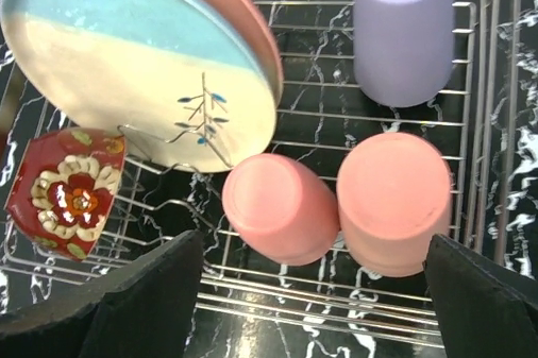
Relative to the camera, the blue-and-cream plate sits at a depth of 295 mm.
The dish rack and the red bowl differ in depth, and the closer of them is the red bowl.
The width across the red bowl works out to 70 mm.
The 3D distance between the red bowl at (66, 185) and the blue-and-cream plate at (122, 49) comes to 107 mm.
